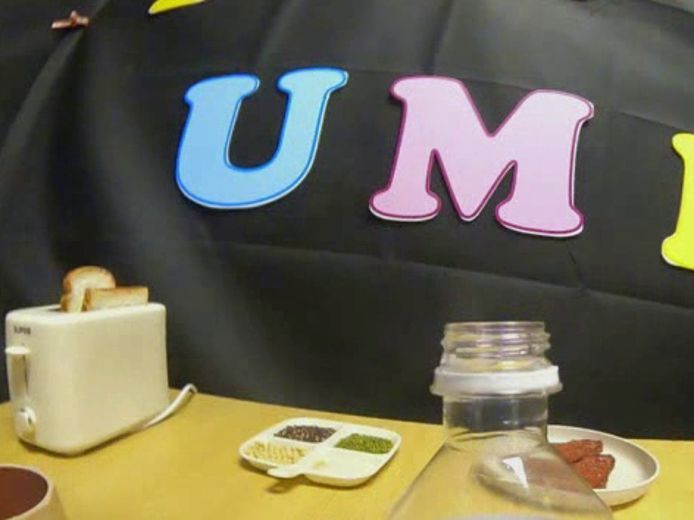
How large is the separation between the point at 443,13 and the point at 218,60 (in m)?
0.444

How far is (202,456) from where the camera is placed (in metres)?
0.453

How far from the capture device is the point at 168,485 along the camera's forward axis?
376 millimetres

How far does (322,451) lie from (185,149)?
711mm

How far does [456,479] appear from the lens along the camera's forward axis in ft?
0.319

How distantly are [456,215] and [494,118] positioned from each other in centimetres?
20.8

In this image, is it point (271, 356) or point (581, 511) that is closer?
point (581, 511)

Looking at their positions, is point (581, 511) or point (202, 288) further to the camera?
point (202, 288)

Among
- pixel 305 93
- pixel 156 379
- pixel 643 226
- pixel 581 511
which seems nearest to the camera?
pixel 581 511

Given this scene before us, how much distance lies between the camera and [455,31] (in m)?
0.802

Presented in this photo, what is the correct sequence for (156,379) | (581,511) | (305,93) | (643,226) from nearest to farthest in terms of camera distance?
(581,511) < (156,379) < (643,226) < (305,93)

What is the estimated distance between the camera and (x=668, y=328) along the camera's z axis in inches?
25.92

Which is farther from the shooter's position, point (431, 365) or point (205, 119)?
point (205, 119)

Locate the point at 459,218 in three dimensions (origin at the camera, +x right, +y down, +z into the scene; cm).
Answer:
(17.3, -7.8, 75.2)

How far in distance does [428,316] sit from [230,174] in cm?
46.0

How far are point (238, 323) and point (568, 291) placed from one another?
21.69 inches

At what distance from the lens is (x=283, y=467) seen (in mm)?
389

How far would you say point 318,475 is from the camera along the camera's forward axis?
1.207 feet

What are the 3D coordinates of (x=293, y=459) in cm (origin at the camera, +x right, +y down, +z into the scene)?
(-5.9, 20.1, 40.7)

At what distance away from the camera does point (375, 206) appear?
0.781 metres

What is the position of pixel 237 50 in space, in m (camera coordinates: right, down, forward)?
(-0.263, -0.498, 0.893)

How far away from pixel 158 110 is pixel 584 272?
906 mm

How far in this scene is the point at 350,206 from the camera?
31.20 inches
